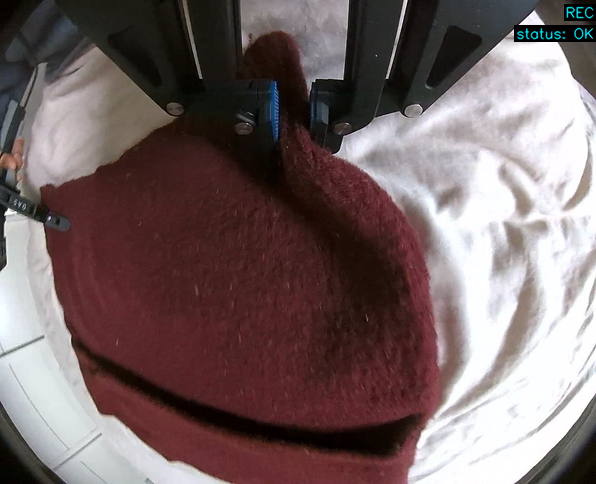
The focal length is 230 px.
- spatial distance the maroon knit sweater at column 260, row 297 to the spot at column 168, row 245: 0.057 m.
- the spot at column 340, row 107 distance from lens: 0.073 m.
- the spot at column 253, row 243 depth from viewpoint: 0.107 m.
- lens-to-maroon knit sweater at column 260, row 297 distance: 0.103 m.
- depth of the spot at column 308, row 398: 0.096 m.
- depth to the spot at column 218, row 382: 0.100 m.
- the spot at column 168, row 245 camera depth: 0.110 m.
